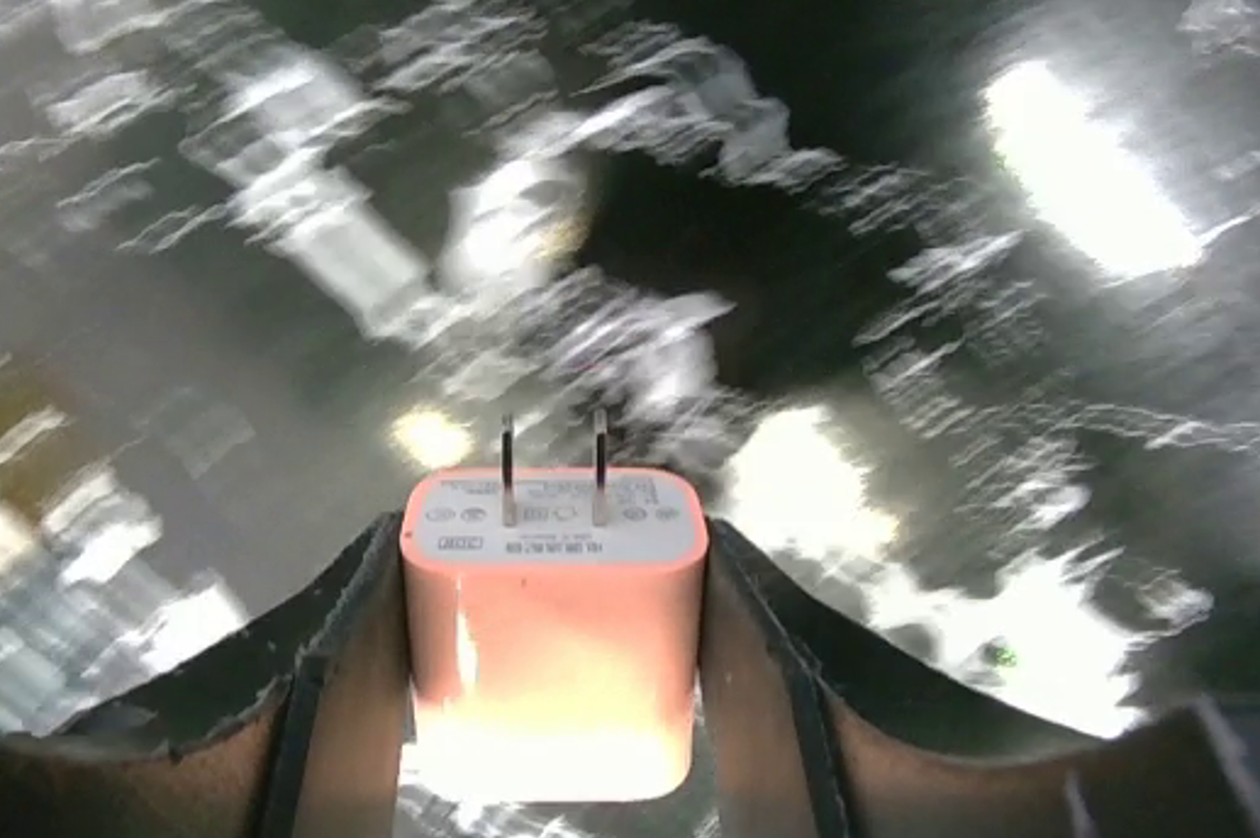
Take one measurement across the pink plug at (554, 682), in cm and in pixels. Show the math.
True size ≈ 4.8 cm
Endpoints: (554, 471), (554, 800)
Size in pixels = 800 − 471 = 329 px
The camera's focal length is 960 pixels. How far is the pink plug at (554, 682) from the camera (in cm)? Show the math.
Distance from the camera = focal length × true size / size in pixels = 960 × 4.8 / 329 = 14.0 cm
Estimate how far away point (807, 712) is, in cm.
7.8
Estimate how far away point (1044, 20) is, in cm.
12.5
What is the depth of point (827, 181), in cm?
14.3
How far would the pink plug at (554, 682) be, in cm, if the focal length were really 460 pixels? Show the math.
Distance from the camera = focal length × true size / size in pixels = 460 × 4.8 / 329 = 6.7 cm
